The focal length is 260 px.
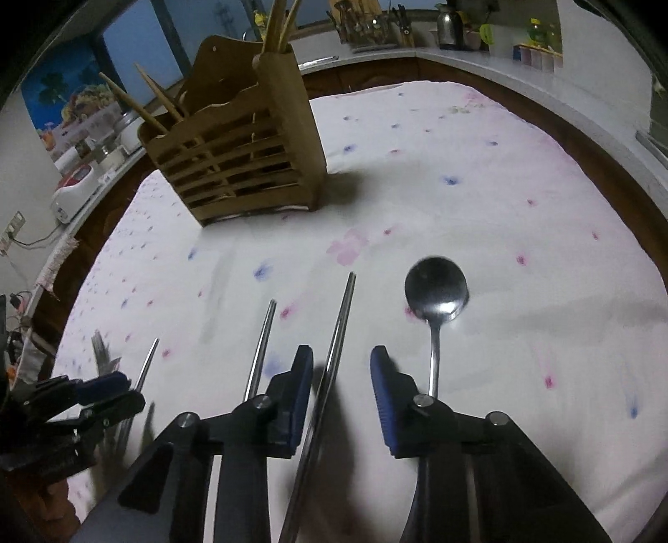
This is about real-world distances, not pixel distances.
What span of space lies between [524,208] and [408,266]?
4.45 inches

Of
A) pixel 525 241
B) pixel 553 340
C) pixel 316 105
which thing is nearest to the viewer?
pixel 553 340

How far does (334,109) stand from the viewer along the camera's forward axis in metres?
0.366

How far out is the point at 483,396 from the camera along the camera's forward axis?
99mm

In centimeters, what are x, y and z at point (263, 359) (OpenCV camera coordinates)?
(-4.3, 4.4, 14.0)

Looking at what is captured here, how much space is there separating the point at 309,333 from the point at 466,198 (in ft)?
0.501

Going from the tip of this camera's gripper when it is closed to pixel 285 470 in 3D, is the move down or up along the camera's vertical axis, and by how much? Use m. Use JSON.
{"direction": "down", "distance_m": 0.055}

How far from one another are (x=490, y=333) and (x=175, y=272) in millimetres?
261

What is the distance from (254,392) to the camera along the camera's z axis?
0.422 ft

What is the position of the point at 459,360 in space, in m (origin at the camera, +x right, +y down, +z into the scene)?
(0.060, 0.037, 0.112)

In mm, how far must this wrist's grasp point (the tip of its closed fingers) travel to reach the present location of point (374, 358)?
24

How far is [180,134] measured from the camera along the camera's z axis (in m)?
0.156

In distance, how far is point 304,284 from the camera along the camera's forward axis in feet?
0.539

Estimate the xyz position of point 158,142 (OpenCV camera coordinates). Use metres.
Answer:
(-0.159, -0.126, 0.160)

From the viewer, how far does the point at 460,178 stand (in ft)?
0.621

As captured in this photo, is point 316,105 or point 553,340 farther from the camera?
point 316,105

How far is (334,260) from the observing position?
6.70 inches

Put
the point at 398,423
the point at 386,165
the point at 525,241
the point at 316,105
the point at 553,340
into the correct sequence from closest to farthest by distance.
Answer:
the point at 398,423
the point at 553,340
the point at 525,241
the point at 386,165
the point at 316,105

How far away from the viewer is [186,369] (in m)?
0.148

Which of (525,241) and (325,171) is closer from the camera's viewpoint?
(525,241)

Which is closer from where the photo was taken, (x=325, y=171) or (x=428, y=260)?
(x=428, y=260)

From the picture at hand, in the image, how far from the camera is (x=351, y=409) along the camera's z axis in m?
0.113

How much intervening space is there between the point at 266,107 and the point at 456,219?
0.505 ft

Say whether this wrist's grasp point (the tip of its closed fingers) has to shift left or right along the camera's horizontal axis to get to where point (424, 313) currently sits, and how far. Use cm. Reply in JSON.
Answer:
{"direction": "right", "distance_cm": 4.4}

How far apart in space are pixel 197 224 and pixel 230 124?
14.0 centimetres

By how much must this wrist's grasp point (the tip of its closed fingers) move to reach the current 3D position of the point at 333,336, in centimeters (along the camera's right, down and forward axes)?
(-0.4, -0.8, 0.9)

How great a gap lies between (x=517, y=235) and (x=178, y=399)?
0.843 ft
